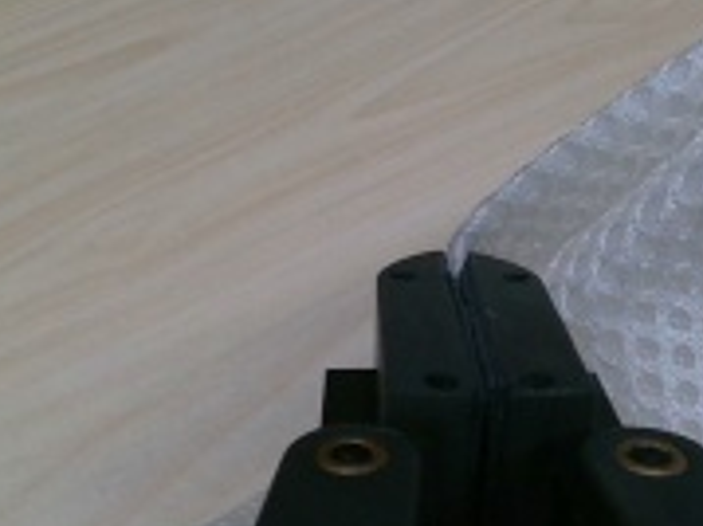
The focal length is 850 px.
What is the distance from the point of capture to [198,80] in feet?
0.86

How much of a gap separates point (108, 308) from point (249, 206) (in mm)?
47

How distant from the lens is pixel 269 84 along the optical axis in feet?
0.85

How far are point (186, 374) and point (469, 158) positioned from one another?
98 mm

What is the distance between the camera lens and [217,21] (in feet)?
0.90

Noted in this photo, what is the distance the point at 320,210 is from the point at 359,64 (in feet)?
0.17

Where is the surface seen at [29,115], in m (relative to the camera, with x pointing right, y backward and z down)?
(-0.096, -0.261, -0.044)

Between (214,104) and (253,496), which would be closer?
(253,496)

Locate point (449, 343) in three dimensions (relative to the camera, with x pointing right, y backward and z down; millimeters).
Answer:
(11, -94, 9)

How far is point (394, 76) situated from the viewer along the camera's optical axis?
258mm

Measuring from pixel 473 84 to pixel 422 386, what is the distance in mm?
183

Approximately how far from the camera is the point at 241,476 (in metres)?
0.20

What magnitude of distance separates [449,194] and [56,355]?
11.3 cm

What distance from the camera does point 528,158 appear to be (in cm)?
24.0

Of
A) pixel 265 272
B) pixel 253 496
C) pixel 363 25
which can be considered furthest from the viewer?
pixel 363 25

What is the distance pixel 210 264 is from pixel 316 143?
48 millimetres

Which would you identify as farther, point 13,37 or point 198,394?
point 13,37

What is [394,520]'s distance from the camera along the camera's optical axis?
6.6 cm

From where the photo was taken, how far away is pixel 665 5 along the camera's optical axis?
0.26 metres

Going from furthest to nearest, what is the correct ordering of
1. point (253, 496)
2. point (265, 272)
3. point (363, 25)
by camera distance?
point (363, 25) > point (265, 272) > point (253, 496)

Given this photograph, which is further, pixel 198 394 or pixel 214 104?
pixel 214 104

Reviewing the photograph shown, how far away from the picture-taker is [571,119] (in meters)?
0.25

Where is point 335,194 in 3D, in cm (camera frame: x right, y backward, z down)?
(-0.4, -24.0, -1.9)
